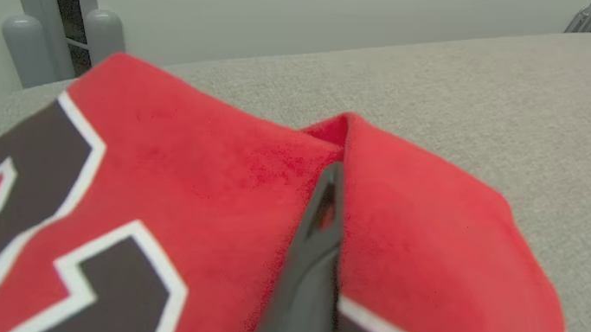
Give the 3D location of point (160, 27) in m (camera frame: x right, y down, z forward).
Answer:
(-0.171, -0.177, 0.558)

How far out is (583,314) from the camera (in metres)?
0.206

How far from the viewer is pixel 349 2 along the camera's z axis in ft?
2.100

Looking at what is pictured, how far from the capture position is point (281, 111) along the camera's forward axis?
28.6 cm

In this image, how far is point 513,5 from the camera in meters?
0.809

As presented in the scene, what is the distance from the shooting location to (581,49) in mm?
428

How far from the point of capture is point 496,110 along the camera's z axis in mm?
318

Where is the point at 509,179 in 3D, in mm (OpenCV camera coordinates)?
(141, 9, 264)

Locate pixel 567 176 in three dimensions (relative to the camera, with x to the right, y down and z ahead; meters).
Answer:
(0.189, 0.008, 0.272)

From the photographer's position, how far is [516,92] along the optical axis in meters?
0.342

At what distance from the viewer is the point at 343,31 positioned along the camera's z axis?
68.4cm

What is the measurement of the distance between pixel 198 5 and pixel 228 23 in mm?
51

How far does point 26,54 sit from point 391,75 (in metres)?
0.420

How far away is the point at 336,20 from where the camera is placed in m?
0.658
